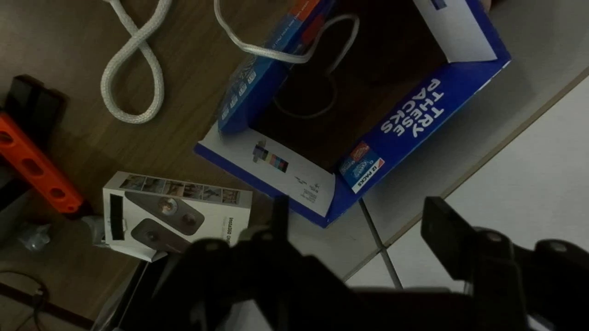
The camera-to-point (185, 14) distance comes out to 47.4 cm.
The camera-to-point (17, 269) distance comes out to 67.1 cm.
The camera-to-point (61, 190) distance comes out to 57.2 cm.
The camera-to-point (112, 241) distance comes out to 57.6 cm.
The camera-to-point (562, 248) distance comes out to 11.2 cm.
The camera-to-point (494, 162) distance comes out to 33.1 cm.
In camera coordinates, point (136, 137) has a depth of 55.5 cm.
